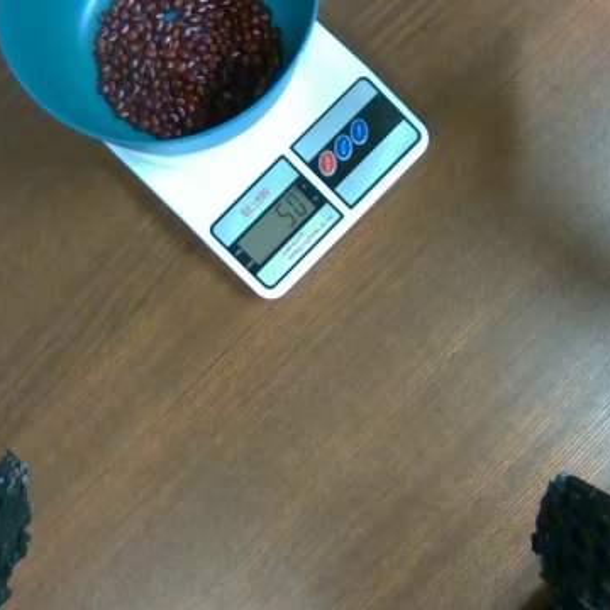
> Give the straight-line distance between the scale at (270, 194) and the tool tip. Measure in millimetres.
275 millimetres, roughly.
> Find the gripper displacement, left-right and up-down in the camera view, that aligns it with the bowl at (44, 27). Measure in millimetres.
Slide 139 millimetres to the left and 78 millimetres up.
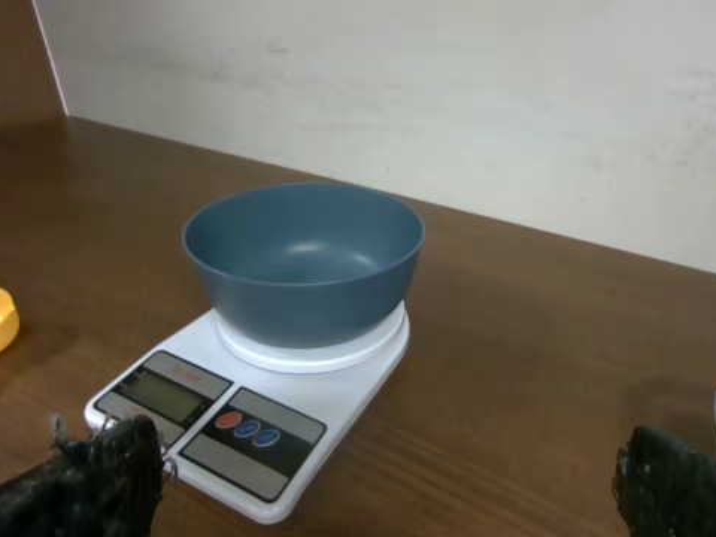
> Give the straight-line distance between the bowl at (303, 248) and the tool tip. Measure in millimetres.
343 millimetres, roughly.
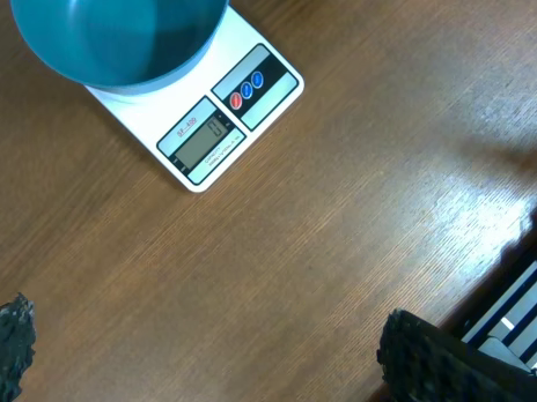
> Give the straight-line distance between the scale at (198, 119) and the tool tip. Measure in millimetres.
279 millimetres, roughly.
